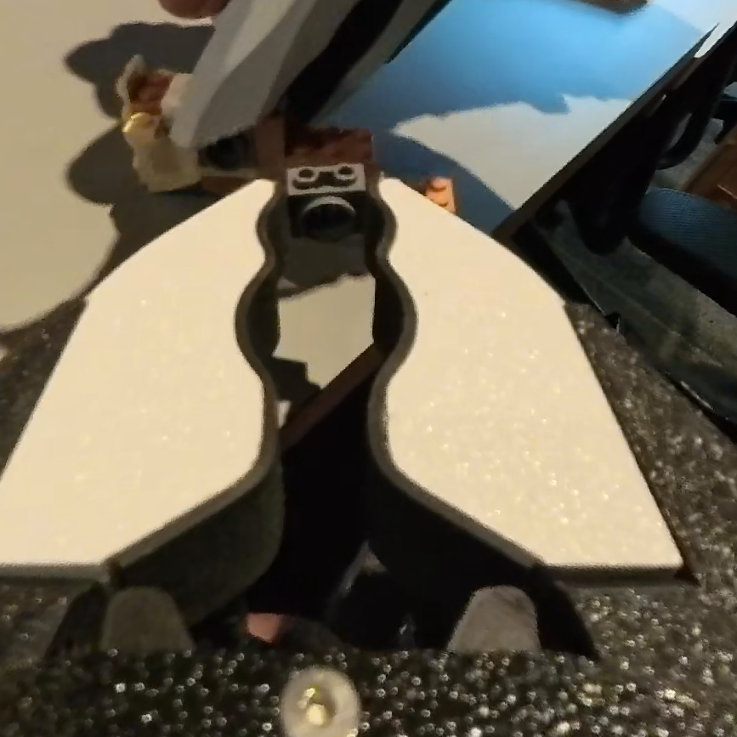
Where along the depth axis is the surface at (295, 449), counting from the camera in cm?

16.6 centimetres.

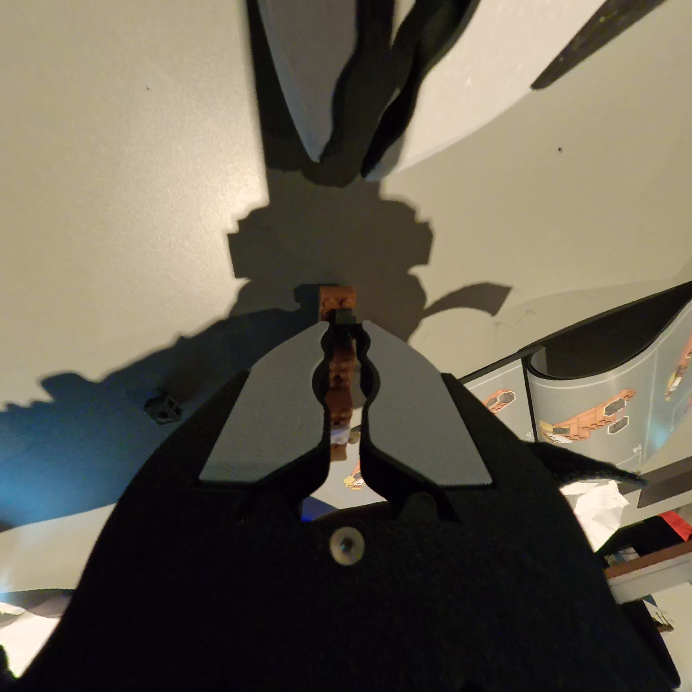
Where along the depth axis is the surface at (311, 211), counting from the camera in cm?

12.7 centimetres.

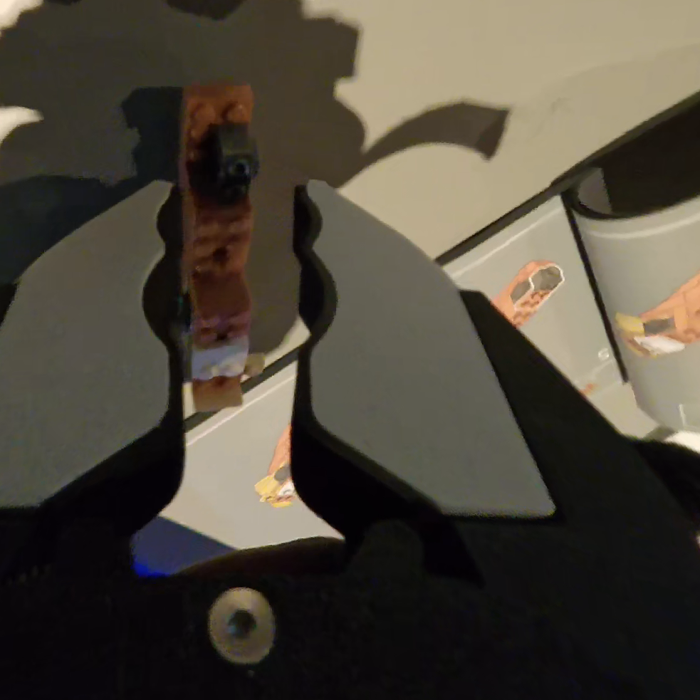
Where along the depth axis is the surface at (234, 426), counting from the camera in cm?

23.3 centimetres.

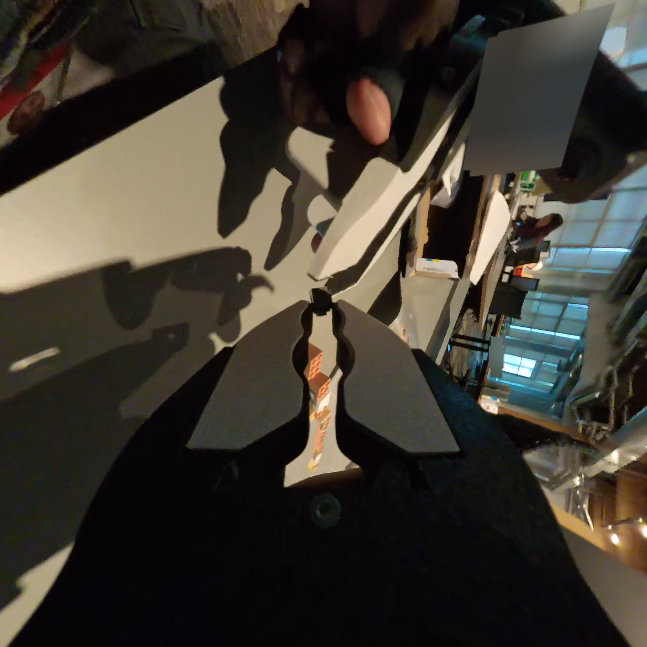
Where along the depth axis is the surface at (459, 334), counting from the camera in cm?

497.1 centimetres.

